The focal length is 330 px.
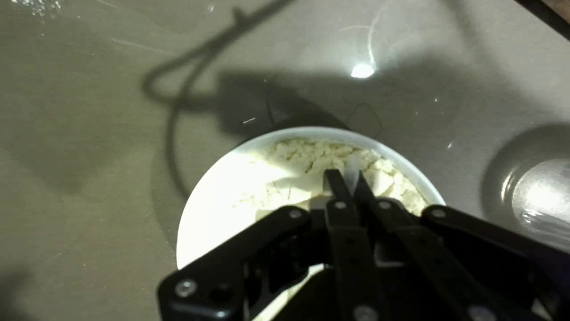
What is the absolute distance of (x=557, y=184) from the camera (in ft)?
0.745

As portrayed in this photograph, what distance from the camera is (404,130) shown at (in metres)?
0.234

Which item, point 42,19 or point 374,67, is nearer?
point 374,67

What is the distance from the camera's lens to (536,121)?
0.729 feet

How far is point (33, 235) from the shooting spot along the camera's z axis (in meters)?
0.294

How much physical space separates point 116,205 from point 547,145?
0.331 metres

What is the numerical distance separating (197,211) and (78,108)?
0.512 feet

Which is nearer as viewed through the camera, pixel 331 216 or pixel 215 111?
pixel 331 216

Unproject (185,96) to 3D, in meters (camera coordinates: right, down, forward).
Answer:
(-0.079, -0.050, 0.252)

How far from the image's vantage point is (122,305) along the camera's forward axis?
0.293 meters

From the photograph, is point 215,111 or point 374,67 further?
point 215,111

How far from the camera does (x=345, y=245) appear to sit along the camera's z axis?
95 mm

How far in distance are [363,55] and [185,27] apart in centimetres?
13.2

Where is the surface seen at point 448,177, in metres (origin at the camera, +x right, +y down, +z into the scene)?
(0.116, 0.012, 0.236)

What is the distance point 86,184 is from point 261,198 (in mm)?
176

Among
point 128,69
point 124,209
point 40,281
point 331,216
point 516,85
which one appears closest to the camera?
point 331,216

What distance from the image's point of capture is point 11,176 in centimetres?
28.6

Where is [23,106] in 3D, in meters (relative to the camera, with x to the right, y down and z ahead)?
(-0.219, -0.045, 0.272)

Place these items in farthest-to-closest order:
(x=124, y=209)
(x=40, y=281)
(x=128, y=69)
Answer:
1. (x=40, y=281)
2. (x=124, y=209)
3. (x=128, y=69)

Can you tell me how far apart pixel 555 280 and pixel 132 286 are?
30.0 cm

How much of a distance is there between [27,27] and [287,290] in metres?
0.291

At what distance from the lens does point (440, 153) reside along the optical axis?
23.4 cm

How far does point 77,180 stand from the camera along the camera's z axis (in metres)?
0.278
